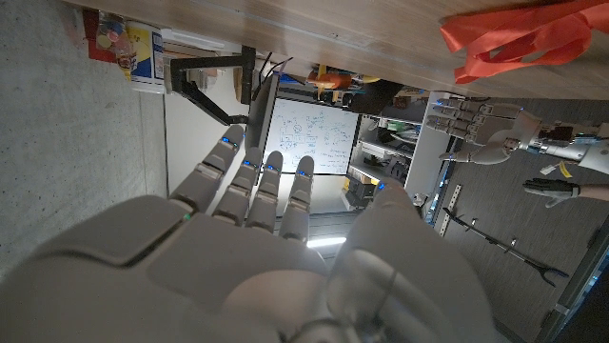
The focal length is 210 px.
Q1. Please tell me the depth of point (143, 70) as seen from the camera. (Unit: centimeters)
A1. 76.7 cm

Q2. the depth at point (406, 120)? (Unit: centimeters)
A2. 217.0 cm

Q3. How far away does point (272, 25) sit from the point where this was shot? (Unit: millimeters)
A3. 426 mm

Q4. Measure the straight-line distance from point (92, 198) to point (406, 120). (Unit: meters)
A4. 2.420 m

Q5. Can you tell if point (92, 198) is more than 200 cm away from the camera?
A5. no

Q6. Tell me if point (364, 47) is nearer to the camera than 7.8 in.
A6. no

